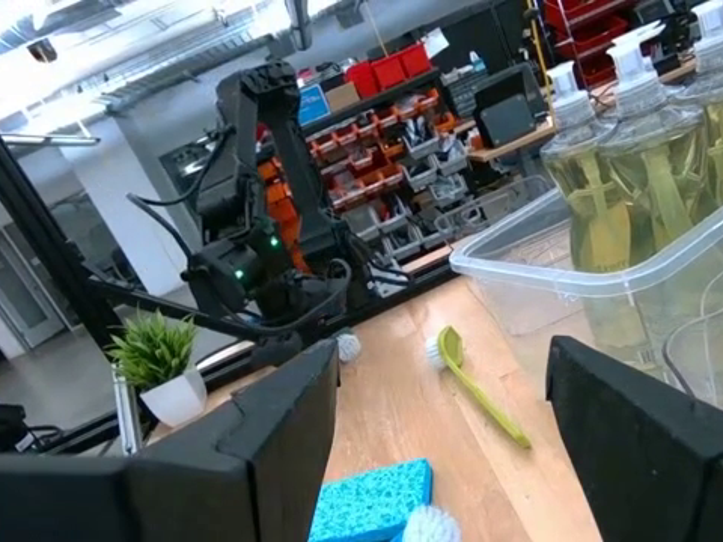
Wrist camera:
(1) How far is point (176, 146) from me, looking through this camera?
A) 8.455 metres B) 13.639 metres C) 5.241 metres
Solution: C
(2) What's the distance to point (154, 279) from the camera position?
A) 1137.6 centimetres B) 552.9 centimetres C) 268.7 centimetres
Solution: B
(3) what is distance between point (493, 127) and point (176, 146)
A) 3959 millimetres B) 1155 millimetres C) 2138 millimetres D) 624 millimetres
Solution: A
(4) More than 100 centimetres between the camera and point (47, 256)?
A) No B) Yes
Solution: A
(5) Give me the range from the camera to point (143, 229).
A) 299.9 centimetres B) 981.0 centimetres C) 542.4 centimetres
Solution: C
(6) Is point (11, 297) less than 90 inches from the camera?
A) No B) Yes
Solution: A
